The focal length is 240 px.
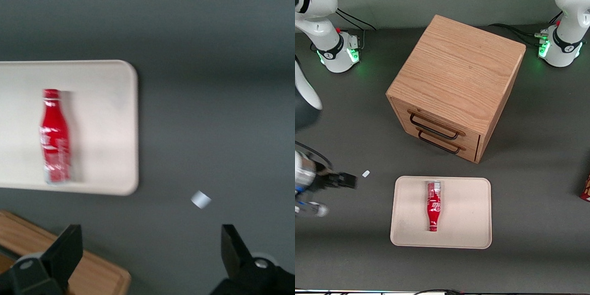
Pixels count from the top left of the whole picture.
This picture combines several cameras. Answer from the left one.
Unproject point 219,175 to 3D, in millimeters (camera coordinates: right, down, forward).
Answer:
(146, 56, 473)

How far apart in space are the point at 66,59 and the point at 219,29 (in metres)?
0.301

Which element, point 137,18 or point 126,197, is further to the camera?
point 126,197

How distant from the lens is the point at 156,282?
52.6cm

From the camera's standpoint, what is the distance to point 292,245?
1.535 feet

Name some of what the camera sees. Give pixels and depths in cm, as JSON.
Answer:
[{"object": "tray", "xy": [112, 122], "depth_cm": 48.8}]

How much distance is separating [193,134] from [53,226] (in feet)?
1.239

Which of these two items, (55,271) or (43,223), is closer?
(55,271)

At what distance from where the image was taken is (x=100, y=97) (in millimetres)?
485

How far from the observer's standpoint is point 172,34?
440mm

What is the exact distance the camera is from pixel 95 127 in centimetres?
49.6

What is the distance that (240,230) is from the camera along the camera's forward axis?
48.2 cm

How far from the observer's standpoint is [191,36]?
1.427ft

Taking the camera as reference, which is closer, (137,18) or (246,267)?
(246,267)

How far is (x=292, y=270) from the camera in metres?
0.473

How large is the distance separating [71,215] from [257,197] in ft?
1.326

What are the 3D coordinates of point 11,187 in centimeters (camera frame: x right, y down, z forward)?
(-30.6, 9.0, 55.2)

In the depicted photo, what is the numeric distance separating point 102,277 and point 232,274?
0.455m
